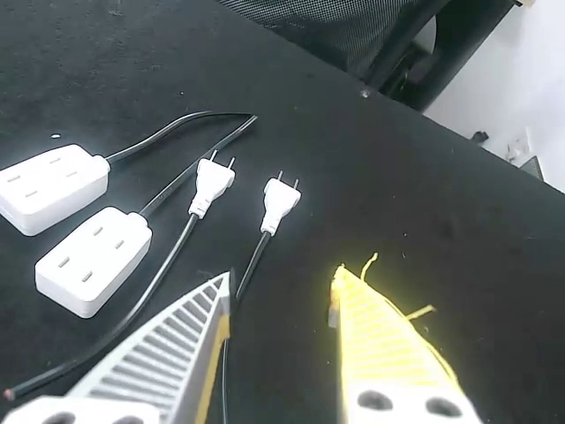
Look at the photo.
Estimate the camera's range to the outer socket near (48,185). (in cm) Answer in JSON.
=> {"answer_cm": 19.4}
camera to point (17,399) longer than camera to point (518,18)? Answer in JSON.
=> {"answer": false}
Order the inner socket near (93,260) and point (475,173) by distance to the camera: which is closest? Answer in JSON.
=> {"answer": "inner socket near (93,260)"}
how far between point (512,314) and the inner socket near (93,260)
(in cm) Answer in JSON.
=> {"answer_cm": 27.9}
Tell me the distance from the viewpoint to point (481,123). (in cm) Answer in JSON.
=> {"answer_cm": 116.0}
What distance separates point (470,192) from the camera? (in cm) Answer in JSON.
=> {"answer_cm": 36.0}
how far is it the outer socket near (48,185) to point (518,18)
(in cm) Answer in JSON.
=> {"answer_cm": 116.8}
How far from the camera would you say point (512,314) is? (in cm) Answer in JSON.
=> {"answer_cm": 28.9}
